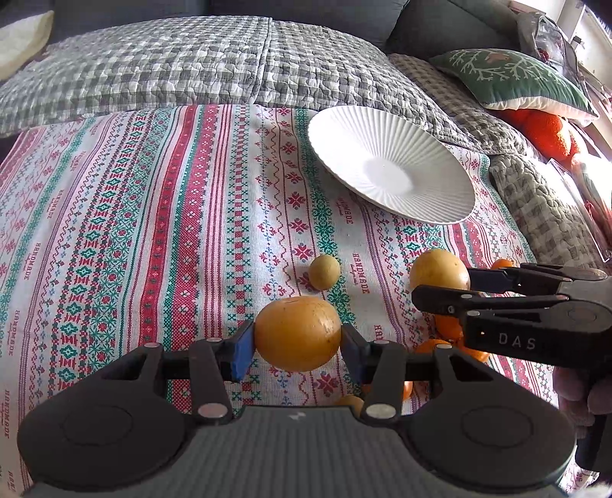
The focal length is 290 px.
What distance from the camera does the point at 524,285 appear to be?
0.531 feet

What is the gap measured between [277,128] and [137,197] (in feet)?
0.597

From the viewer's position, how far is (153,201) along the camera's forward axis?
0.776 feet

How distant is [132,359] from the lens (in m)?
0.082

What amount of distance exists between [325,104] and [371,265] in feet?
0.845

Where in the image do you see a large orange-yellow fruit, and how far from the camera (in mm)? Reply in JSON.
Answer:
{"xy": [297, 339], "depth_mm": 138}

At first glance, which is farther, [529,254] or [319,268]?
[529,254]

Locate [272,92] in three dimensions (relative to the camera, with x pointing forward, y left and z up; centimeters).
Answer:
(35.0, 3.5, 23.8)

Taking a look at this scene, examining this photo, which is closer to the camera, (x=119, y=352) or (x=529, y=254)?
(x=119, y=352)

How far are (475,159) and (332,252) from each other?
0.326 meters

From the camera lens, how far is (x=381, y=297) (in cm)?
23.5

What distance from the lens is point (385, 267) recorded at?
0.833 feet

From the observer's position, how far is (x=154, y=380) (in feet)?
0.232

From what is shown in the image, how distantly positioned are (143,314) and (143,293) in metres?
0.017

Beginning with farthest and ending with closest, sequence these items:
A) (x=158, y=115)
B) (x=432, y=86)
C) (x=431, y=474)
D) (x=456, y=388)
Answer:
1. (x=432, y=86)
2. (x=158, y=115)
3. (x=456, y=388)
4. (x=431, y=474)

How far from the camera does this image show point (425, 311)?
0.177m

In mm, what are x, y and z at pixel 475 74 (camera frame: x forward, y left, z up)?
(442, -401, 423)

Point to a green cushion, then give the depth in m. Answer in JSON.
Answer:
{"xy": [509, 81], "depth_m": 0.380}

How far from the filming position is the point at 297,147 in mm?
313
